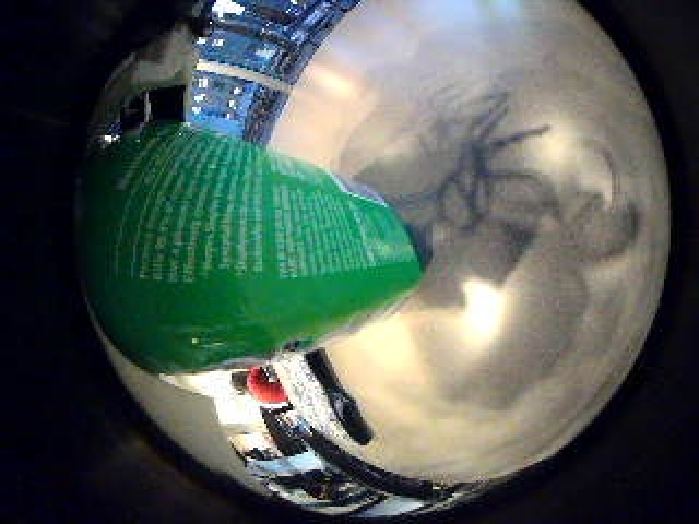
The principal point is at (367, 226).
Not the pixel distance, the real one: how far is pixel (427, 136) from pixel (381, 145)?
It's about 3.9 cm.
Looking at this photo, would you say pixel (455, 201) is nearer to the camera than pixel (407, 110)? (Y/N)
Y
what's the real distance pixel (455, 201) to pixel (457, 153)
The distance is about 2.8 cm.
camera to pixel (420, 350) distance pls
Its depth is about 8.8 cm.
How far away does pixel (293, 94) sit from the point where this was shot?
The camera is 33.1 cm from pixel (293, 94).
